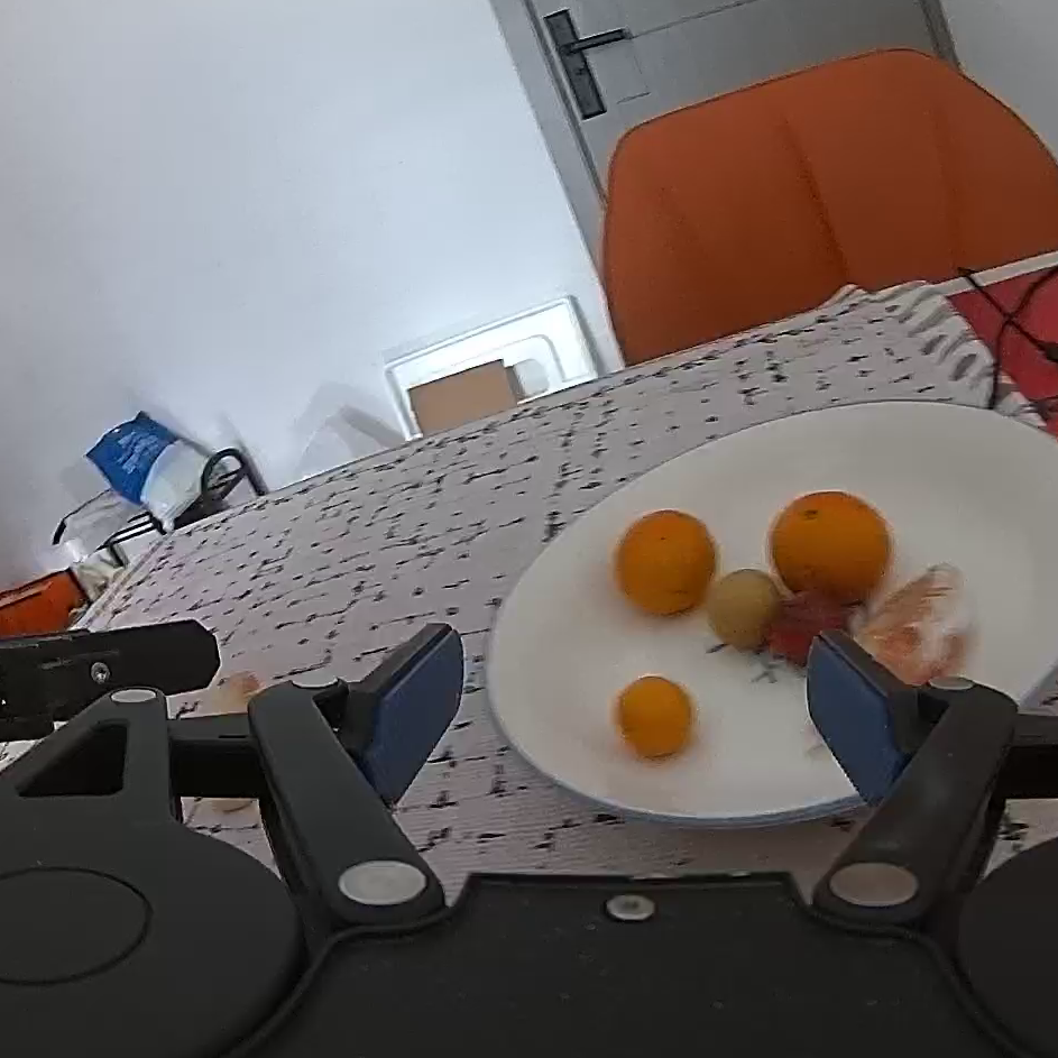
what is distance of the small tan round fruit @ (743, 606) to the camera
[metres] 0.275 m
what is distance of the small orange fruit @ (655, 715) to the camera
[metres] 0.242 m
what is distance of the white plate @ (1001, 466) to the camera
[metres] 0.277 m
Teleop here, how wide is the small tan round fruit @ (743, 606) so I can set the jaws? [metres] 0.024 m
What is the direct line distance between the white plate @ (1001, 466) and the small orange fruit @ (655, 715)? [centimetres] 14.8 cm
